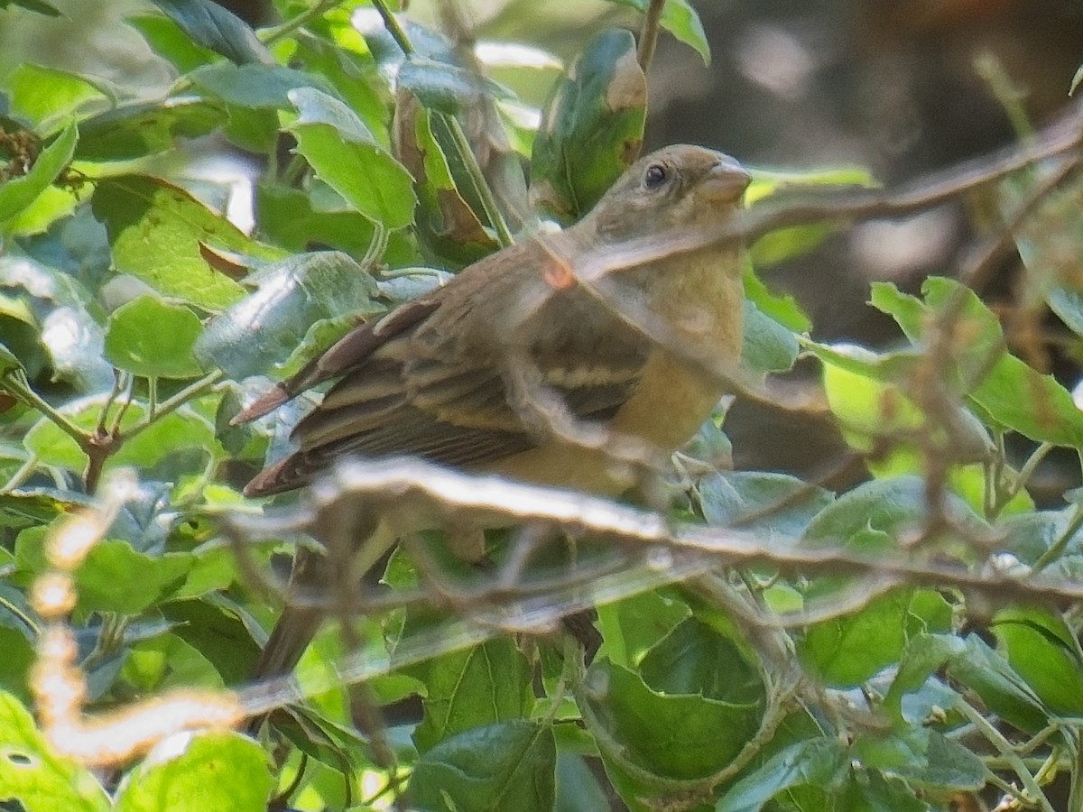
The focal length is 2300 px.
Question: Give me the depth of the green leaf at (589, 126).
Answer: 389 mm

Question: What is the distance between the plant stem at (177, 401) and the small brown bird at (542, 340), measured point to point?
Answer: 86 mm

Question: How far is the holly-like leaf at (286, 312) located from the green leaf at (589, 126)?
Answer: 69 mm

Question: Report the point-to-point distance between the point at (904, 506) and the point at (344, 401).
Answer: 125 mm

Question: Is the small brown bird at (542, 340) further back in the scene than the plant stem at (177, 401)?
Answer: Yes

